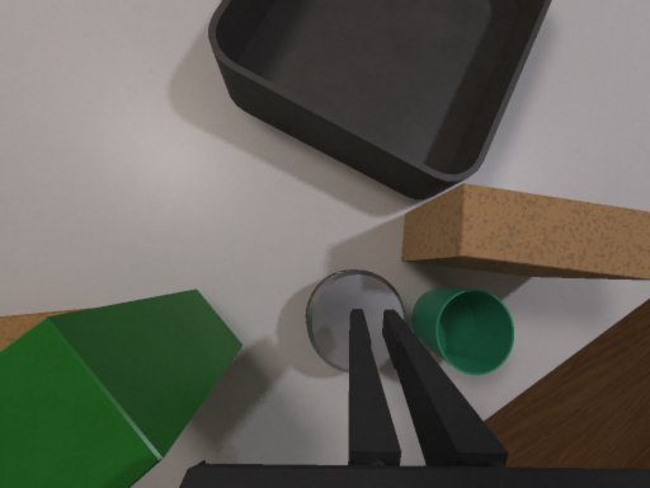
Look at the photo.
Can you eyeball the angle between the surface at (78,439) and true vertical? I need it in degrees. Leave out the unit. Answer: 90
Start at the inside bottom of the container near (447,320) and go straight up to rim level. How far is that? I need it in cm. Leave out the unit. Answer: 4.5
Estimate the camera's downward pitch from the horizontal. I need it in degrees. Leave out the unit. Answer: 82
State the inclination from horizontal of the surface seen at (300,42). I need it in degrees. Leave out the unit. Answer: 0
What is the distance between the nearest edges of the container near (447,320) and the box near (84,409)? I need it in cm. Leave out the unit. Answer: 15.7
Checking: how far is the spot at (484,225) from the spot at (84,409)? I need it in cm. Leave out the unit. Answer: 21.5
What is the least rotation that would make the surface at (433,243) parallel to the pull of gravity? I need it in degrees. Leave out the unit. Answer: 0
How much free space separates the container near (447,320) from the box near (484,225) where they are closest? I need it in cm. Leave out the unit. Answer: 1.9
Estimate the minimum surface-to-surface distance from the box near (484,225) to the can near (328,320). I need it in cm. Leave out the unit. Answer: 3.0
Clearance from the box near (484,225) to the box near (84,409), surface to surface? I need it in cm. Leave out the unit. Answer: 16.8
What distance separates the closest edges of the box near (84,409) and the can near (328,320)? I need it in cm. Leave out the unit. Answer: 5.9
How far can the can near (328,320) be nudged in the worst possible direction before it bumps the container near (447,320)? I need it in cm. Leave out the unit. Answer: 1.7
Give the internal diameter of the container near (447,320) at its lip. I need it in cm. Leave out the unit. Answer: 6.4
